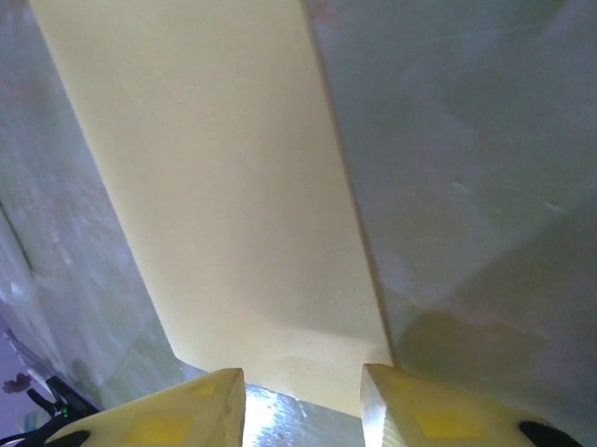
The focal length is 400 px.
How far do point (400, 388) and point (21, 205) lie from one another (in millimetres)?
243

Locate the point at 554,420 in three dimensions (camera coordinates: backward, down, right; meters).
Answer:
(-0.069, 0.035, 0.045)

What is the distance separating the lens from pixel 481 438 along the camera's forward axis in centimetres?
6.0

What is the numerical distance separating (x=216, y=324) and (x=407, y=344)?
0.074 meters

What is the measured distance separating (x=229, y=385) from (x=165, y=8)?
81 mm

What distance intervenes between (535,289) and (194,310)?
111 millimetres

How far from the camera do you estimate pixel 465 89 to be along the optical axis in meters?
0.056

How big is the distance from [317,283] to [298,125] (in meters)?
0.037

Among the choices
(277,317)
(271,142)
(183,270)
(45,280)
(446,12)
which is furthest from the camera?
(45,280)

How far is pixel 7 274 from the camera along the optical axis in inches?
10.70

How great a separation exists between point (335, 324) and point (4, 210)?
267 millimetres

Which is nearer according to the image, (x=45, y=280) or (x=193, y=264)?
(x=193, y=264)

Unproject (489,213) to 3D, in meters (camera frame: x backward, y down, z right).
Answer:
(-0.061, -0.001, 0.029)

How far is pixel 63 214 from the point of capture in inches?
7.43

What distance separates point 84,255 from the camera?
0.641 feet

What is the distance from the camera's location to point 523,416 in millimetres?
66

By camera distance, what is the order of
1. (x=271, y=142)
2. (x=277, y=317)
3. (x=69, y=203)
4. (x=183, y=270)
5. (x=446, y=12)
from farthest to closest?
(x=69, y=203) → (x=183, y=270) → (x=277, y=317) → (x=271, y=142) → (x=446, y=12)

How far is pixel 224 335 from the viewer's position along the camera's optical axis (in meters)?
0.135

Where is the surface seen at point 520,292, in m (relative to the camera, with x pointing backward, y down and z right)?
(-0.063, 0.011, 0.035)

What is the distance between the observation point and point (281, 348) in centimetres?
11.6

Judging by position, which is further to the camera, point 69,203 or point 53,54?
point 69,203

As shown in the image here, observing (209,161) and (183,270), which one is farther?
(183,270)

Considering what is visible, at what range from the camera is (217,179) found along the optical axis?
10.0 centimetres
